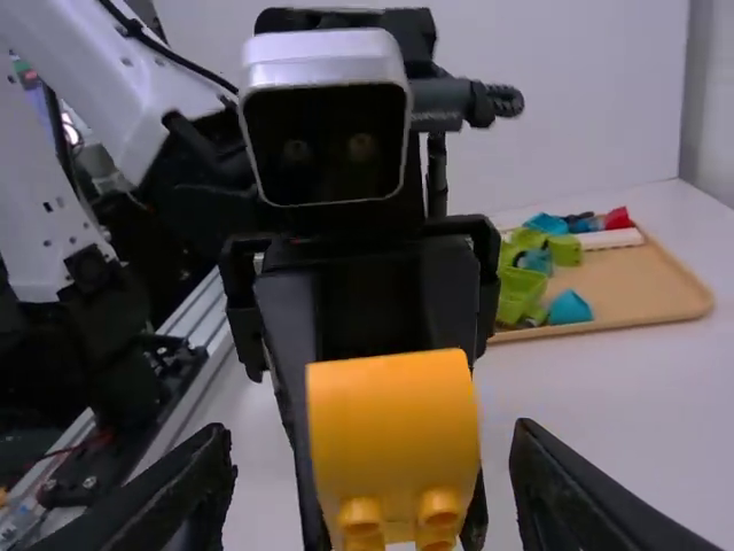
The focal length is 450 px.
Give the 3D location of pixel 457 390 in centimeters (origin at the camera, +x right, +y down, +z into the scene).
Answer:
(1.7, 2.1, 8.5)

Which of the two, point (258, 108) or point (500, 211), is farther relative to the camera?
point (500, 211)

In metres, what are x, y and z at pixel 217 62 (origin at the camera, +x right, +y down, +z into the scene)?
(-0.242, -0.350, 0.716)

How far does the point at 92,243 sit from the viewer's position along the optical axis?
14.15 inches

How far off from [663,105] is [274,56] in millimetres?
773

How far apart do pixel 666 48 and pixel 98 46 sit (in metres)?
0.739

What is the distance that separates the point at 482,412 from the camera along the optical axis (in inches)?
15.68

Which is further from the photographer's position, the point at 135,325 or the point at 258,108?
the point at 135,325

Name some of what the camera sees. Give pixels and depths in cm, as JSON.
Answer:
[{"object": "block", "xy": [392, 431], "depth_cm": 8.3}]

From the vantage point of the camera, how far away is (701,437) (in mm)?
327

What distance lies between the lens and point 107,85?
0.229m

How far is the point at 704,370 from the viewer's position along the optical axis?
38.0 cm

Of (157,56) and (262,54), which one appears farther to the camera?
(157,56)

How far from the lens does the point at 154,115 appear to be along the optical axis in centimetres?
22.6

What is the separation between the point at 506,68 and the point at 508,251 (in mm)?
297

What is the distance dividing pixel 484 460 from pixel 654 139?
62.0 cm

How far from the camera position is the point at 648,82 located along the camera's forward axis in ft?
2.187

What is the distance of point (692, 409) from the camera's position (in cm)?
35.0
